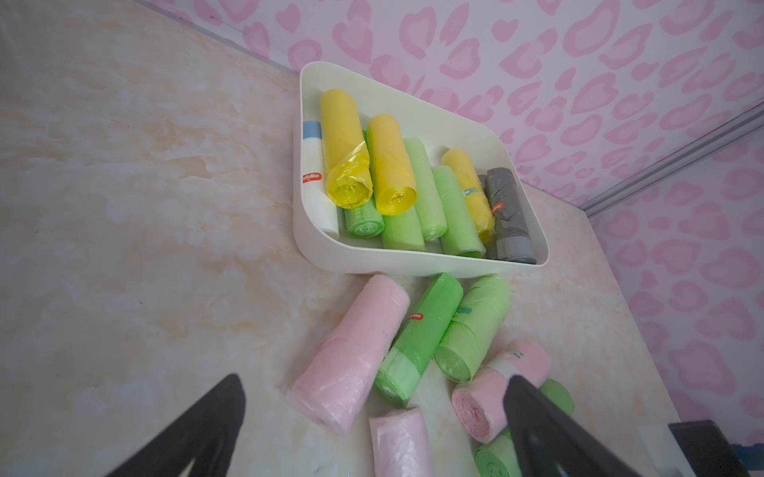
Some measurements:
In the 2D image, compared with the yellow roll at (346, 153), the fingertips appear lower.
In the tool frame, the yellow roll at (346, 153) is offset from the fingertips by 0.029m left, 0.035m up and 0.227m forward.
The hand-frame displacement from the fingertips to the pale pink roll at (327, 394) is 0.036m left, 0.106m down and 0.070m forward.
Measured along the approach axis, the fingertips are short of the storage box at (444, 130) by 0.426m.
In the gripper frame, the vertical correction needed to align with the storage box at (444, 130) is 0.035m up.
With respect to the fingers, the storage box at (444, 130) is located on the right.
